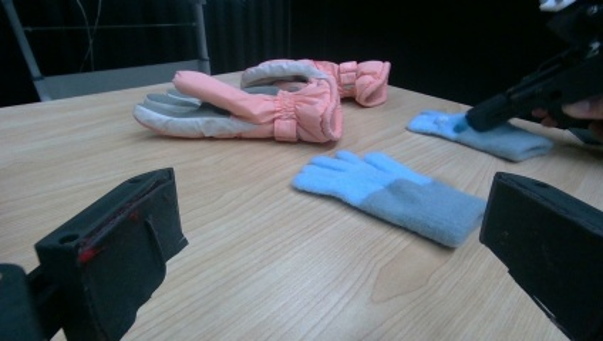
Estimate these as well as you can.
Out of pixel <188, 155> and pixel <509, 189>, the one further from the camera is pixel <188, 155>.
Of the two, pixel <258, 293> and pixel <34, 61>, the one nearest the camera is pixel <258, 293>.
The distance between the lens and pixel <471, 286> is 16.4 centimetres.
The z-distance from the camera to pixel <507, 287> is 16.3 centimetres.
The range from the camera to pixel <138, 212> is 7.3 centimetres.
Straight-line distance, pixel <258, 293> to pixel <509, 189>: 12.3 centimetres.
